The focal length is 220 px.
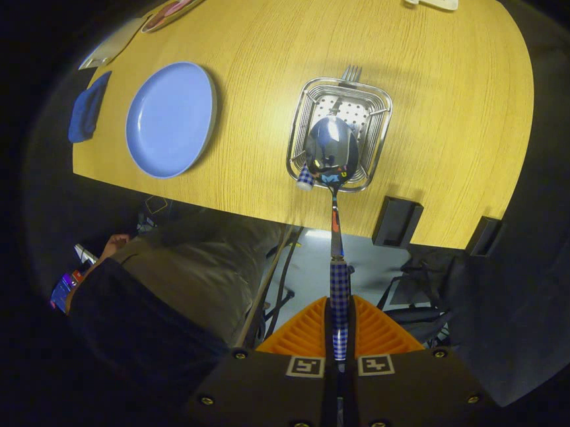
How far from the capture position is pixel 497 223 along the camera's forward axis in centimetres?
21.9

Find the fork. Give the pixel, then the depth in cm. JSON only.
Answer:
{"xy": [351, 72], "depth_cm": 20.4}

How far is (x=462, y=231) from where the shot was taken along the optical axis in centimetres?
25.5

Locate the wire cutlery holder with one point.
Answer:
[378, 108]

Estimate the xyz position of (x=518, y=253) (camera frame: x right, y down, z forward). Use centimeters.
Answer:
(40.4, 8.7, 20.7)

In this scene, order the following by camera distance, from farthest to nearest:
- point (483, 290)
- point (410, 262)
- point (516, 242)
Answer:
point (410, 262) > point (483, 290) > point (516, 242)

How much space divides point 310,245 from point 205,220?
676 millimetres

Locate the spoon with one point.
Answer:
[333,150]

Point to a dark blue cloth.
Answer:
[87,108]

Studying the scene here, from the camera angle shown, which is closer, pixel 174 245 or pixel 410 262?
pixel 174 245

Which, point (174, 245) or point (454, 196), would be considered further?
point (174, 245)

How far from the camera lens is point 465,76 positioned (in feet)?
0.499

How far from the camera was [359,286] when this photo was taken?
1.172 metres

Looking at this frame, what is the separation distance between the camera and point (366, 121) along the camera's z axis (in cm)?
22.7

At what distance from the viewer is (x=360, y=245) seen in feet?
3.406

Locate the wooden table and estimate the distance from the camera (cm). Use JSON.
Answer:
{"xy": [442, 87], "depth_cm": 17.5}

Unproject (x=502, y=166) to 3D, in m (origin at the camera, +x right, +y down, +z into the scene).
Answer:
(0.311, -0.085, 0.189)

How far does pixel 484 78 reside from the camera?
0.140 m

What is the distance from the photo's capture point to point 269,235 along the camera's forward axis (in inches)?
25.43

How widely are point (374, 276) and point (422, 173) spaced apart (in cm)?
105.8

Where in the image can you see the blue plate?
[171,119]

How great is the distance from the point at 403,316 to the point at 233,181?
0.805 meters

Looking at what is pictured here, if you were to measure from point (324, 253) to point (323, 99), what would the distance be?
98.3cm
